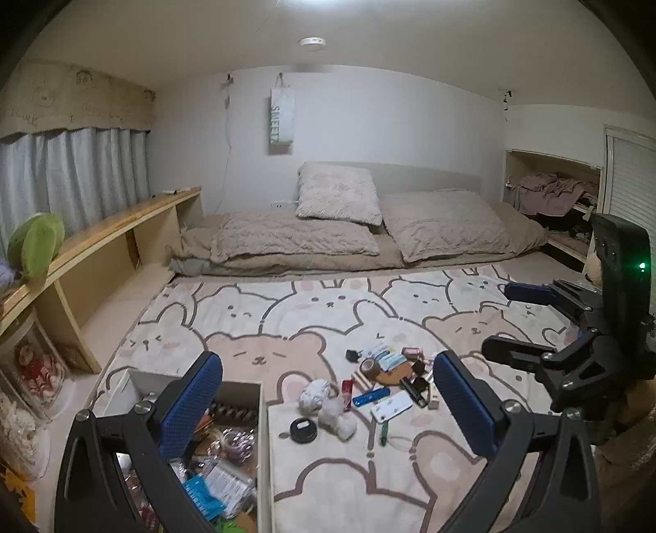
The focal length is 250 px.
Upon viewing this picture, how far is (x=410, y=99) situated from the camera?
108.6 centimetres

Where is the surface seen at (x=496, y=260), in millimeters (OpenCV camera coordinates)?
(851, -105, 1043)

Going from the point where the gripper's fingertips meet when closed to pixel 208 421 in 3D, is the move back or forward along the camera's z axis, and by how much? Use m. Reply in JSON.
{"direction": "forward", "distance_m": 0.169}

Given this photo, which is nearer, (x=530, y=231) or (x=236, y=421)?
(x=236, y=421)

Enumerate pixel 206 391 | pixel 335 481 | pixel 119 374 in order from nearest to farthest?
pixel 206 391, pixel 335 481, pixel 119 374

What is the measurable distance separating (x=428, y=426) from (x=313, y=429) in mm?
217

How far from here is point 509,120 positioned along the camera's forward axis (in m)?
1.120

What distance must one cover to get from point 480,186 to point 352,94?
1027mm

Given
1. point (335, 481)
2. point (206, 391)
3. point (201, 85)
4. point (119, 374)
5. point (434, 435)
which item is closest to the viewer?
point (206, 391)

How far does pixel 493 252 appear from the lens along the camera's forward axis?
3.492 ft

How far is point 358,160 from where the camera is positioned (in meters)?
1.241

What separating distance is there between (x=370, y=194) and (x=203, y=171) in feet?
2.911

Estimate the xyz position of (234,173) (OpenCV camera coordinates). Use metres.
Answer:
(-0.479, -0.572, 1.188)

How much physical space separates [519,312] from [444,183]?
97.3 centimetres

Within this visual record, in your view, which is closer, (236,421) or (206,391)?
(206,391)

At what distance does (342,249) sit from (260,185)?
0.615 metres

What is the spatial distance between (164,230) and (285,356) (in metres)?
0.794

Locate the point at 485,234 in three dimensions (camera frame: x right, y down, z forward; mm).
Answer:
(800, -233, 1063)

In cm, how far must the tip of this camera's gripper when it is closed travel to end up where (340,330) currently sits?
56.2

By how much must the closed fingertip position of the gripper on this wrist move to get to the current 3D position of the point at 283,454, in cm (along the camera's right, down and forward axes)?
(-7.1, 26.2, 22.5)

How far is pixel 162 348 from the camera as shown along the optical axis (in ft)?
1.783

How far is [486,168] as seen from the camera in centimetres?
132.6

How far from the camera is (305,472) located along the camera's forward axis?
32.2 cm

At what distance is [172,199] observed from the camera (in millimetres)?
862

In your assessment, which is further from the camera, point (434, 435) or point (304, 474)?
point (434, 435)

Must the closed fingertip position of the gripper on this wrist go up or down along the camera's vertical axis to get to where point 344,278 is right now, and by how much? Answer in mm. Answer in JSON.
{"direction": "up", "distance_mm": 45}

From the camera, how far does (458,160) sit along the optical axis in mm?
1286
